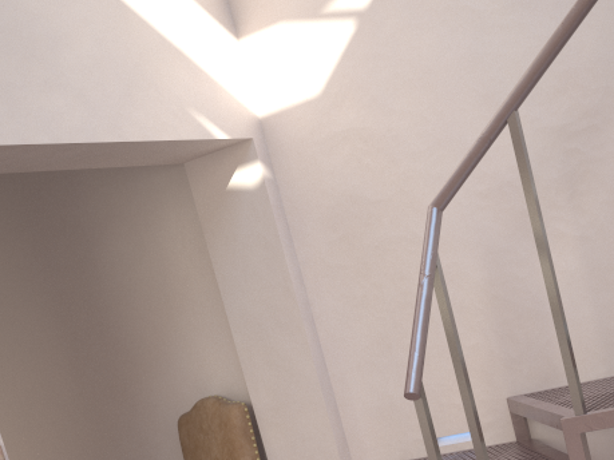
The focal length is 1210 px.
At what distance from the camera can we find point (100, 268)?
6.04 m

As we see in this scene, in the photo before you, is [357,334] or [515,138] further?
[357,334]

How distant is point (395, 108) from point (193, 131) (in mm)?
806

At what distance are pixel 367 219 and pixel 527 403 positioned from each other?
3.69ft

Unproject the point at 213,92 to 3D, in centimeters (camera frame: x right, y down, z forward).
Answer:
(-37, -52, 524)

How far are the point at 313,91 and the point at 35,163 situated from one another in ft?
4.05

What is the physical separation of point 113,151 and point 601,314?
1.95 metres

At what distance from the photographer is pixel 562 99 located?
15.5 ft

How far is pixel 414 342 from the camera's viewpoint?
147 inches

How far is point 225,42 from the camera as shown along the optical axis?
213 inches

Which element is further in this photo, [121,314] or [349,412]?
[121,314]

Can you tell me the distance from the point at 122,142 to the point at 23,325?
6.49 feet

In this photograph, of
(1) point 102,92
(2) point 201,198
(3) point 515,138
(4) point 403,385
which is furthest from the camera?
(2) point 201,198

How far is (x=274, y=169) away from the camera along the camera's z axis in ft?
17.9

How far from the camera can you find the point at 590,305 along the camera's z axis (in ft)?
15.5

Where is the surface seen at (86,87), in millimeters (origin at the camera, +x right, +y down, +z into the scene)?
(-768, -472, 4620)

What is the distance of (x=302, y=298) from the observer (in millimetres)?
5383

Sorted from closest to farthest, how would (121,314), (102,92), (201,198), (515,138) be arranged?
(515,138)
(102,92)
(201,198)
(121,314)

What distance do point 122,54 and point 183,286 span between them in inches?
50.9

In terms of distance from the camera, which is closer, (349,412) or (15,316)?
(349,412)

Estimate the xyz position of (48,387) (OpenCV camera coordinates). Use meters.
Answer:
(-1.32, 0.80, 6.31)

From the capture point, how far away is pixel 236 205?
5.47 m

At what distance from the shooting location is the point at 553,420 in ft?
13.4
